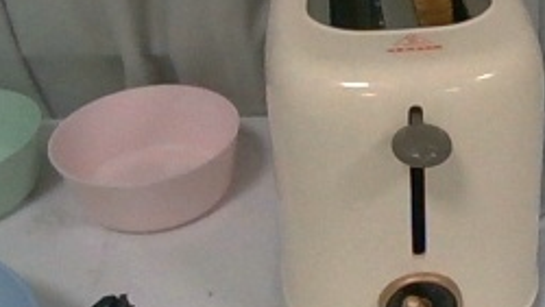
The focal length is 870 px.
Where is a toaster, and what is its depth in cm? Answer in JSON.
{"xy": [406, 127], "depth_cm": 35.4}
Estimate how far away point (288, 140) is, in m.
0.382
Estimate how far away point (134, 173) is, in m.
0.576
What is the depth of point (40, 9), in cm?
58.5
